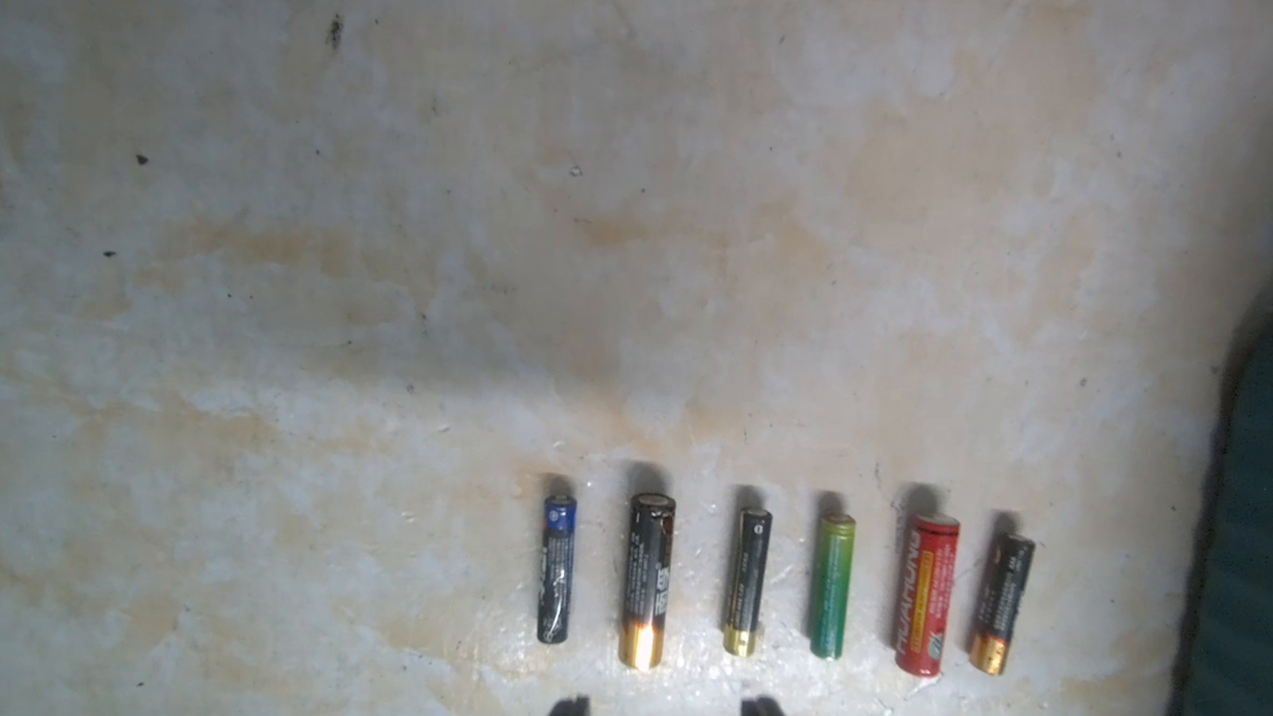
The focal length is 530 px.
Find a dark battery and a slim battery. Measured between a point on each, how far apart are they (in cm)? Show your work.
Dark battery: at (742, 613), depth: about 16.5 cm
Slim battery: at (557, 554), depth: about 15.8 cm
Offset across the image: about 5.9 cm
Depth offset = 16.5 - 15.8 = 0.7 cm
Total distance = sqrt(offset across the image^2 + depth offset^2) = sqrt(5.9^2 + 0.7^2) = 5.9 cm
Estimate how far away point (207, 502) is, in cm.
16.0
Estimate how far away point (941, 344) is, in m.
0.166
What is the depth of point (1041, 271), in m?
0.165
